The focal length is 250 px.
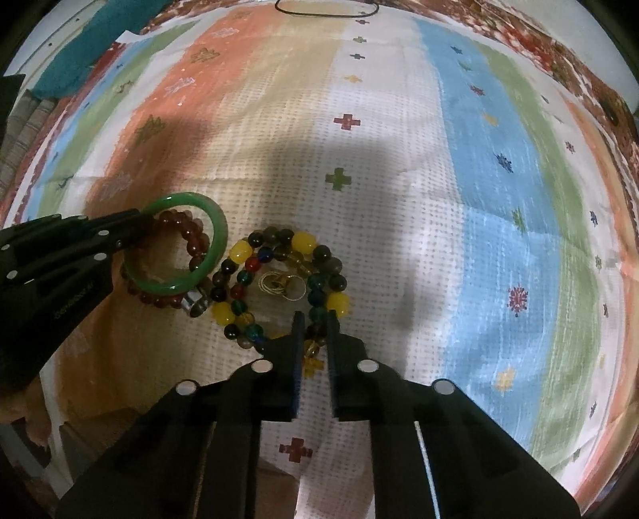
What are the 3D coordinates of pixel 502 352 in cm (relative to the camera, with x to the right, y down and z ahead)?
(12.2, 6.0, 12.2)

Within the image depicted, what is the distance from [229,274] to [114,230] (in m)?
0.079

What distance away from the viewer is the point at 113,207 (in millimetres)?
149

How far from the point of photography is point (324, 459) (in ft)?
0.364

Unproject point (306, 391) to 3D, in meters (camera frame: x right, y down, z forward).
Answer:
(-0.007, 0.072, 0.123)

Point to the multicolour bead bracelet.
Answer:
[245, 278]

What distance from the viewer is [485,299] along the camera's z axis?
0.130 meters

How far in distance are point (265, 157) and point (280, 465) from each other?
204 mm

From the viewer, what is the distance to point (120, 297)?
134mm

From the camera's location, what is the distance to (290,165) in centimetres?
15.6

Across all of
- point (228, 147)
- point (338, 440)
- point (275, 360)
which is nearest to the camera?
point (275, 360)

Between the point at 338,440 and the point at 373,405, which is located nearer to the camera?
the point at 373,405

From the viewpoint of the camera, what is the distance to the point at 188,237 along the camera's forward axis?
14.5 cm

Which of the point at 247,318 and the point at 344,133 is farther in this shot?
the point at 344,133

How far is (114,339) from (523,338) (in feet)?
0.964

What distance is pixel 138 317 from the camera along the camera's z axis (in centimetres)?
13.2

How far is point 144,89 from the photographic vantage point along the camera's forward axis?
0.190 metres

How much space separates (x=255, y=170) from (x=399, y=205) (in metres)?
0.098
